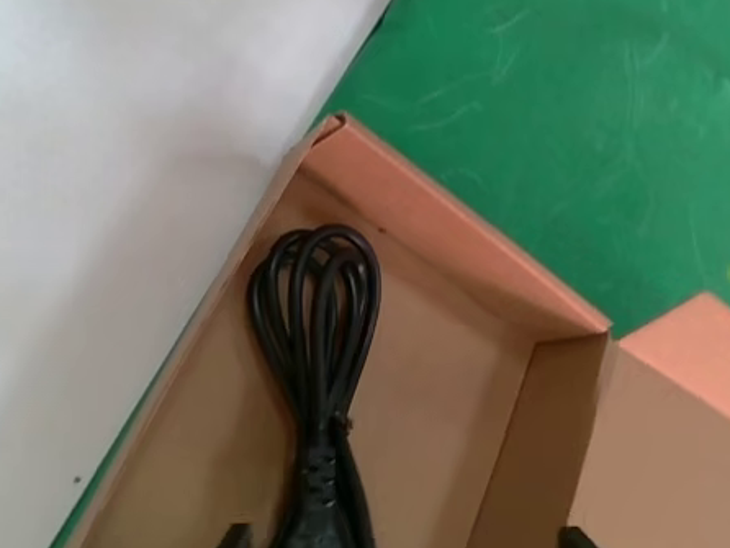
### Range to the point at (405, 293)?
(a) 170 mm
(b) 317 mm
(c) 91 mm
b

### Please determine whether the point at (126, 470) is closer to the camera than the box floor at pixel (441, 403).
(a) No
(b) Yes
b

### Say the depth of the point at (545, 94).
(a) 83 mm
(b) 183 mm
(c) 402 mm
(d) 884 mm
c

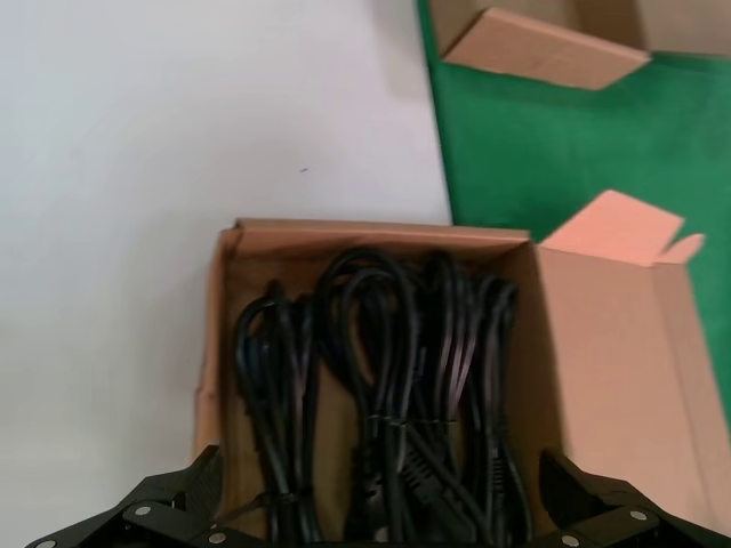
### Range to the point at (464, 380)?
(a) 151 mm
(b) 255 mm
b

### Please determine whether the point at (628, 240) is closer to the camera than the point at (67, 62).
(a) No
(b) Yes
a

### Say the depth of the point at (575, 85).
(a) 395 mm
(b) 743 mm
a

